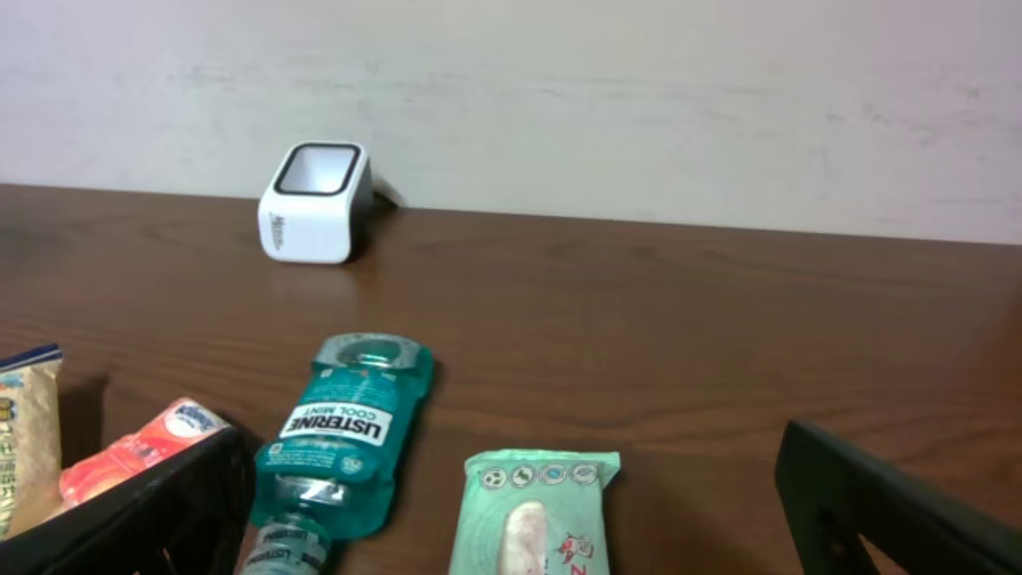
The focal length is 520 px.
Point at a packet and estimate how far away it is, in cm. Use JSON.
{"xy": [29, 420], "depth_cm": 27.3}
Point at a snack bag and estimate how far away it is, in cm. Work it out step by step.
Position in the image: (530, 521)
Edges: (462, 512), (601, 512)
Span in pixels = 601 - 462 = 139 px
Real span ~ 6.4 cm
Depth = focal length * real span / span in pixels = 520 * 6.4 / 139 = 23.9 cm
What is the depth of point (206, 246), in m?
0.526
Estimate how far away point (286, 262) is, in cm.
50.2
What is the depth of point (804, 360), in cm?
38.8
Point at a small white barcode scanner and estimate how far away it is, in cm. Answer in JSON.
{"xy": [316, 198], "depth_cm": 47.7}
